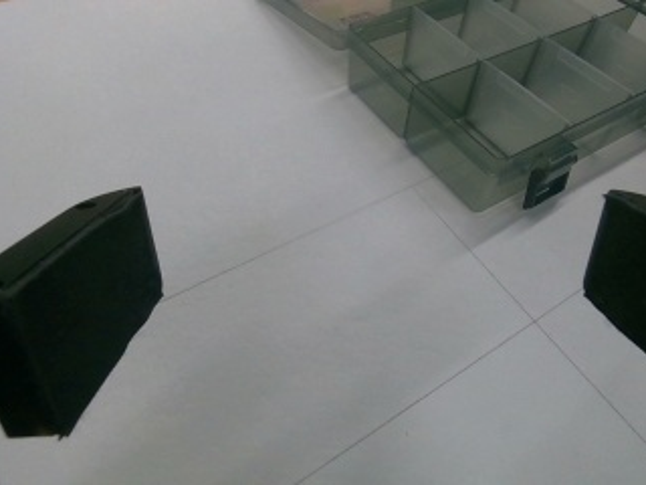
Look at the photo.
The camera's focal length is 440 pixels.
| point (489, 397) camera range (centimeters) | 17.3 |
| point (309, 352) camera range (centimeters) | 18.4 |
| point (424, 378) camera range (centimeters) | 17.8 |
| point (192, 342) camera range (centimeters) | 18.6 |
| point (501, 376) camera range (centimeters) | 17.8 |
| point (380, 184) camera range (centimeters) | 23.8 |
